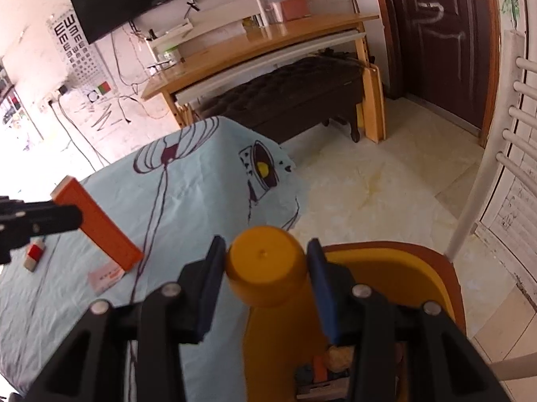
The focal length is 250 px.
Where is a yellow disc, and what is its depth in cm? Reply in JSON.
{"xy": [266, 267], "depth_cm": 10.1}
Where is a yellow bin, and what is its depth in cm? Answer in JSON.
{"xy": [284, 336], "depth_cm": 29.3}
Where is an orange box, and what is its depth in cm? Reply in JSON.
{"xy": [97, 224], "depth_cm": 15.0}
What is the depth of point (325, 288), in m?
0.082
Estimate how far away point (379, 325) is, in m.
0.059
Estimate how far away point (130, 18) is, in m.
1.008
